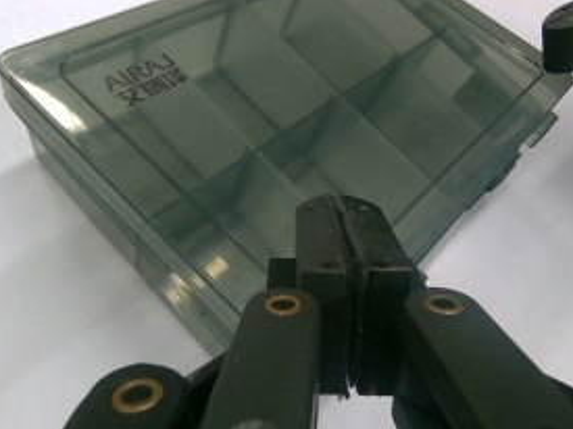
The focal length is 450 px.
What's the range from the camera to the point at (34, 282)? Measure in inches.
Roughly 6.1 inches.
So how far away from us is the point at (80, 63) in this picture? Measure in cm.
About 15.9 centimetres.
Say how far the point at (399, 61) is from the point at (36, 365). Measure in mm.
I'd say 197 millimetres.
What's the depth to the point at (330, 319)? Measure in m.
The camera is 0.080 metres from the point at (330, 319).
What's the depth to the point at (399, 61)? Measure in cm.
Approximately 22.0 centimetres.
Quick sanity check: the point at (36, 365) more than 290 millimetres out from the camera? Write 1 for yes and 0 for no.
0
